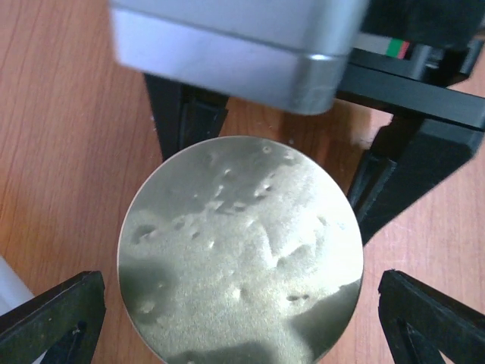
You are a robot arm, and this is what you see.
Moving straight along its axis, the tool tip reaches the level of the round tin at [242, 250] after 9 millimetres.
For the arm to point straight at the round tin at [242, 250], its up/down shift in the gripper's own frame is 9 millimetres up.
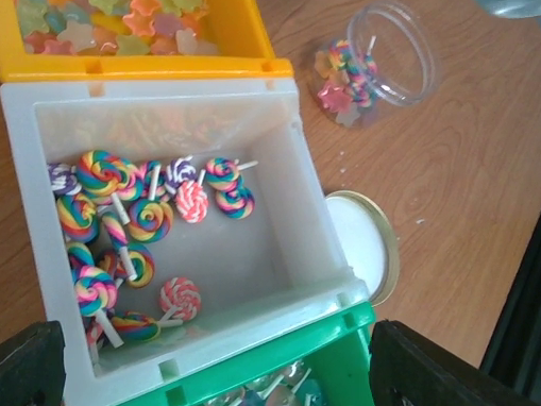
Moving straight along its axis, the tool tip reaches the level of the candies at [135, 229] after 127 millimetres.
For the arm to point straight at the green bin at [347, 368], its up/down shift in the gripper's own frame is 121 millimetres down.
